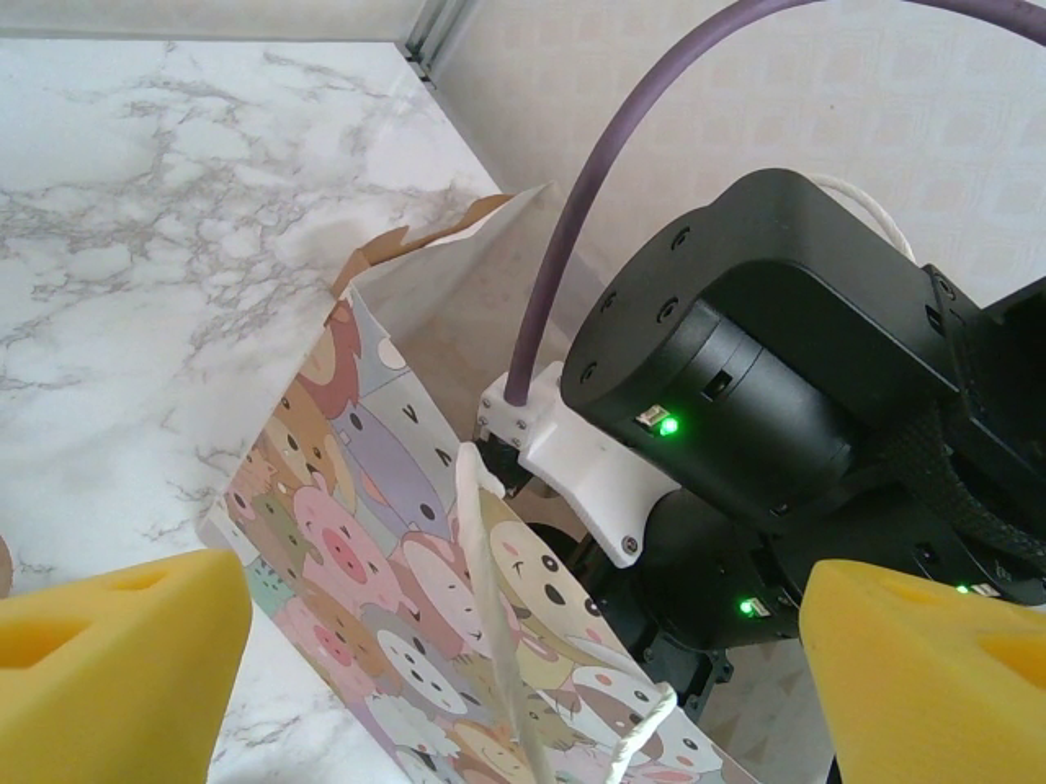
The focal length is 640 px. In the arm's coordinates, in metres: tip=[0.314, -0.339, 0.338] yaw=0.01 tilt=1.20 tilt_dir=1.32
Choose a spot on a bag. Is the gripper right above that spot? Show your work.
Bag: pixel (460, 641)
Spot straight below the gripper: (170, 748)
Offset right in the image ≈ 0.068 m
Offset up in the image ≈ 0.030 m
Image right, in the arm's axes = (cos(yaw), sin(yaw)) = (cos(0.01), sin(0.01)) = (1.000, 0.010)
Image up, in the arm's axes = (-sin(yaw), cos(yaw)) = (-0.010, 1.000)
Move = offset right × image right + offset up × image up = 0.068 × (1.000, 0.010) + 0.030 × (-0.010, 1.000) = (0.068, 0.031) m
Target = tip + move = (0.314, -0.339) + (0.068, 0.031) = (0.382, -0.308) m
Distance to move = √(0.068² + 0.031²) = 0.075 m
Lined up (within 0.02 m)? 0.075 ≥ 0.02, so no
